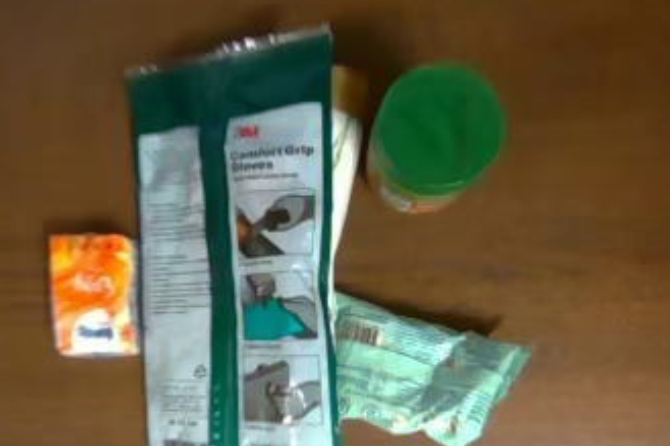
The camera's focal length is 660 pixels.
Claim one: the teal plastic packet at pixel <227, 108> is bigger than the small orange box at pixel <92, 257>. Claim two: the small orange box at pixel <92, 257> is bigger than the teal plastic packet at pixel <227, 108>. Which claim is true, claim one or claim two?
claim one
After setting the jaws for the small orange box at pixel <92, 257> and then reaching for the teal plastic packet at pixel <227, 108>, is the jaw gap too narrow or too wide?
too narrow
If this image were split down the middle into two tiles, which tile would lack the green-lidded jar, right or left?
left
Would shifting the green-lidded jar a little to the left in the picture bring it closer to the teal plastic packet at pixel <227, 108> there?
yes
